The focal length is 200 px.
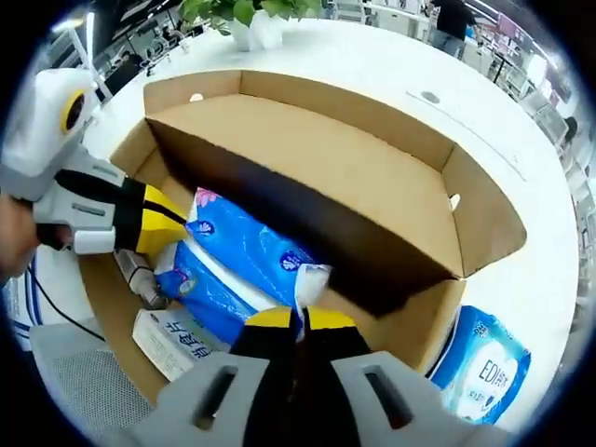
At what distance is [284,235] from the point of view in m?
0.135

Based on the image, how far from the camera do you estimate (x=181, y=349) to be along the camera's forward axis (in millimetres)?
86

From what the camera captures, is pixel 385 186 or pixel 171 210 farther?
pixel 171 210

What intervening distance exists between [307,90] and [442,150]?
16.6 centimetres

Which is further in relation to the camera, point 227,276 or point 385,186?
point 227,276

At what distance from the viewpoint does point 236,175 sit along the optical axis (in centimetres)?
11.9

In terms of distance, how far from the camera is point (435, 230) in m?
0.081

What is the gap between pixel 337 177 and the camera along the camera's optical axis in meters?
0.095

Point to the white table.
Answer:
(549, 242)

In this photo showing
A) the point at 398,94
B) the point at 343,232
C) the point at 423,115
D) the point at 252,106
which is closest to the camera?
the point at 343,232

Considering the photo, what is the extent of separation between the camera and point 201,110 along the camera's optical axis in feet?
0.519

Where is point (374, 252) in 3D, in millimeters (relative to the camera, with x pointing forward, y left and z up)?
(92, -38, -16)

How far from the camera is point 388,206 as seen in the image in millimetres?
86

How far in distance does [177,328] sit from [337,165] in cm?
15.3

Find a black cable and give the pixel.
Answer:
(61, 314)

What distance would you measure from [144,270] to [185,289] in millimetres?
77

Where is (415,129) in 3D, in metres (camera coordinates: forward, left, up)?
(0.159, -0.120, 0.092)

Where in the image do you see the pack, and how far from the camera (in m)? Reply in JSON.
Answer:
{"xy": [172, 340], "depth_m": 0.089}

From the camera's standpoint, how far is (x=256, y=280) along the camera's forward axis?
0.119 metres

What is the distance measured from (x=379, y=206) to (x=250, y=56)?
52.3cm
